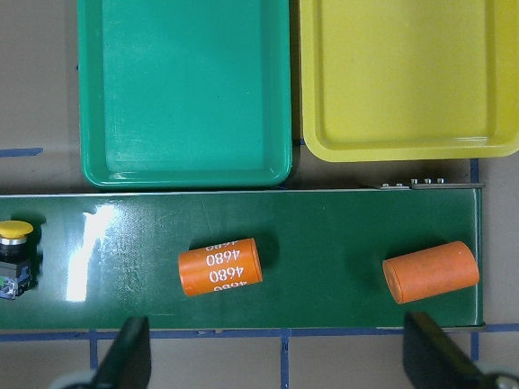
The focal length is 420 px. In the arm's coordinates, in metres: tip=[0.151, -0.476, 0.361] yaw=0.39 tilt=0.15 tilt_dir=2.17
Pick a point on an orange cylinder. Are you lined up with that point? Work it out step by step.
Orange cylinder: at (424, 274)
Where the gripper would land: (263, 234)
Error right in the picture ≈ 0.165 m
Error up in the picture ≈ -0.042 m
Picture right, in the arm's axes = (cos(yaw), sin(yaw)) = (cos(0.39), sin(0.39)) = (0.925, 0.380)
Picture up, in the arm's axes = (-sin(yaw), cos(yaw)) = (-0.380, 0.925)
Move = error right × picture right + error up × picture up = 0.165 × (0.925, 0.380) + (-0.042) × (-0.380, 0.925) = (0.169, 0.024) m
Target = tip + move = (0.151, -0.476) + (0.169, 0.024) = (0.320, -0.452) m
Length of the move = √(0.169² + 0.024²) = 0.171 m
Lined up (within 0.02 m)? 0.171 ≥ 0.02, so no
